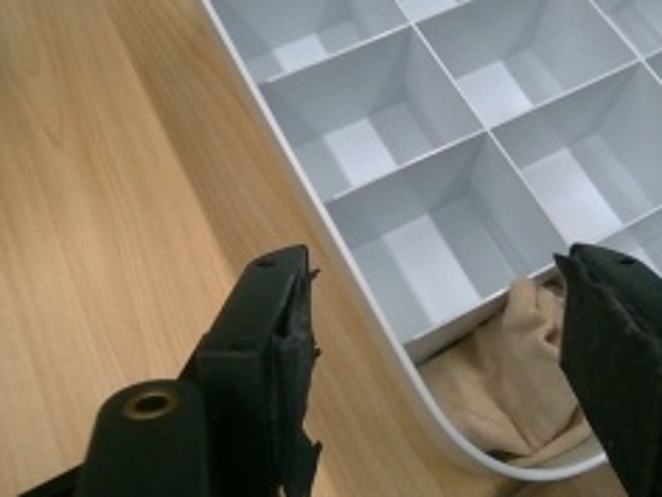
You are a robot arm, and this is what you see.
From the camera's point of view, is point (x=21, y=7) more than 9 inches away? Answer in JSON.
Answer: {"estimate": true}
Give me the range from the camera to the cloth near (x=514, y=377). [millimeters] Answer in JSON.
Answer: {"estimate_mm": 227}
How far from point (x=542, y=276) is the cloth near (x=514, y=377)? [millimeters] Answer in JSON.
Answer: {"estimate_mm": 42}
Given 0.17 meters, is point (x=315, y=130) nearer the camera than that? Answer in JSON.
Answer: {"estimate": false}
